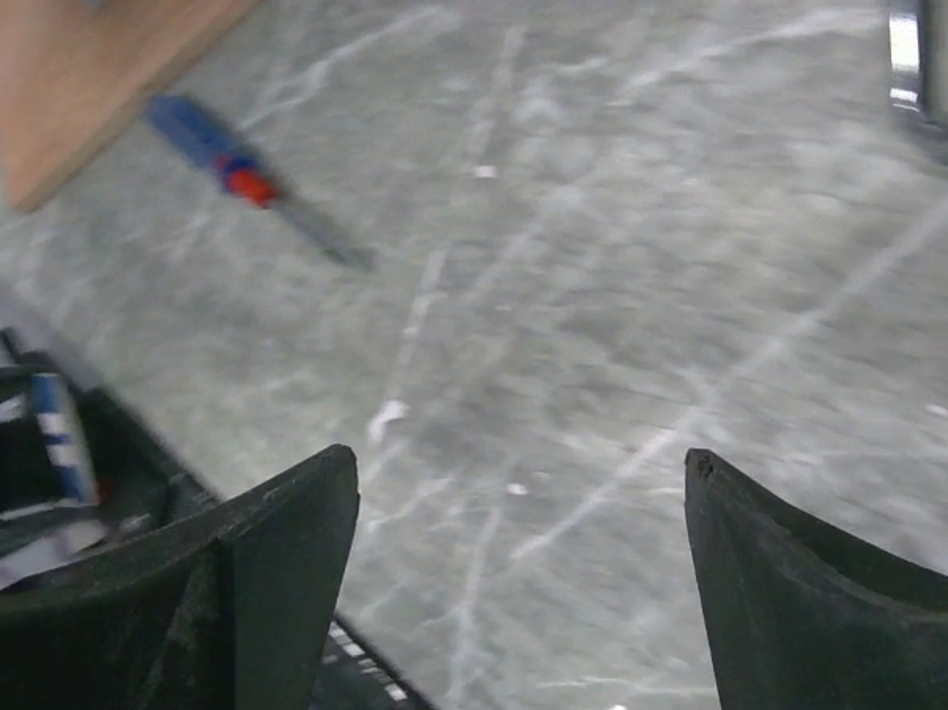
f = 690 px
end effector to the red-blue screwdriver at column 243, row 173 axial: 23.5 centimeters
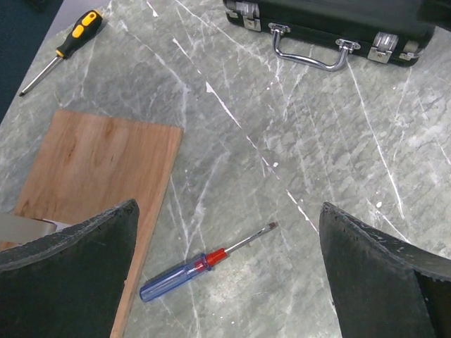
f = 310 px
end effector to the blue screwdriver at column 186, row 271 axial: 6.1 centimeters
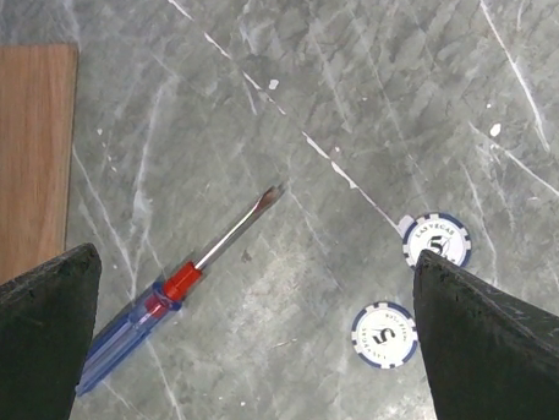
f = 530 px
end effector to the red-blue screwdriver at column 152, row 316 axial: 7.2 centimeters
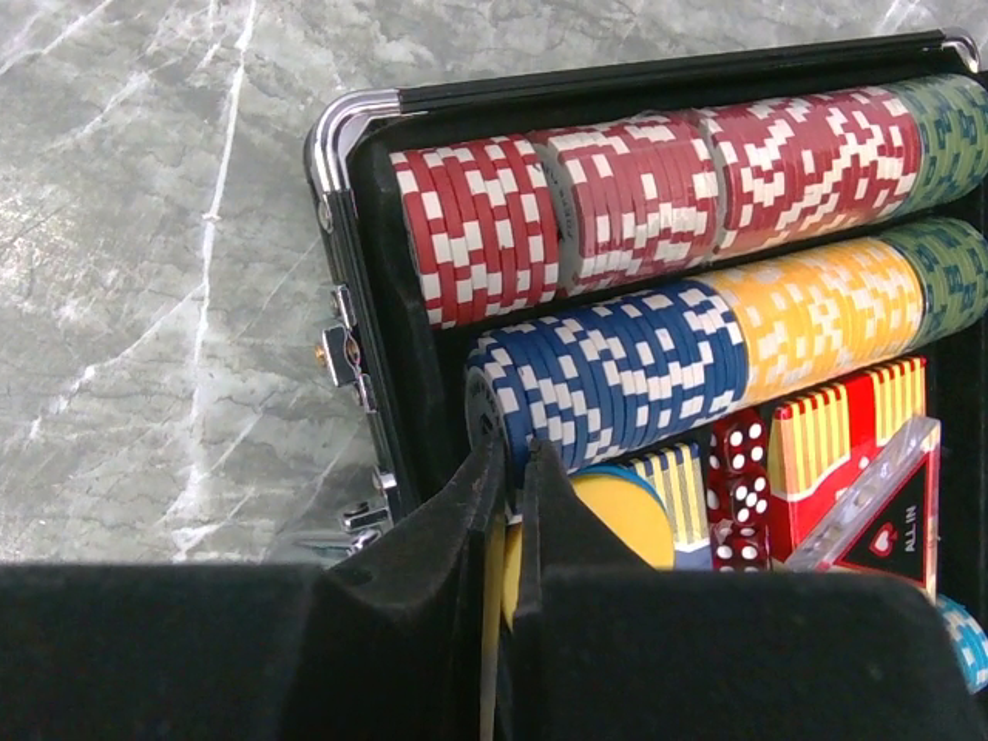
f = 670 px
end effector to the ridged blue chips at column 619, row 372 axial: 1.9 centimeters
